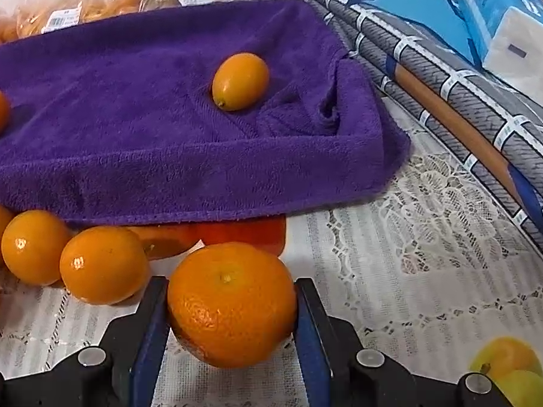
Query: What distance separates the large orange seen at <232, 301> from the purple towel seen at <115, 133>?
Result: 15.7 cm
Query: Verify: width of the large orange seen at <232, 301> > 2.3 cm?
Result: yep
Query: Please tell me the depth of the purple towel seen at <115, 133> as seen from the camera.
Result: 22.1 cm
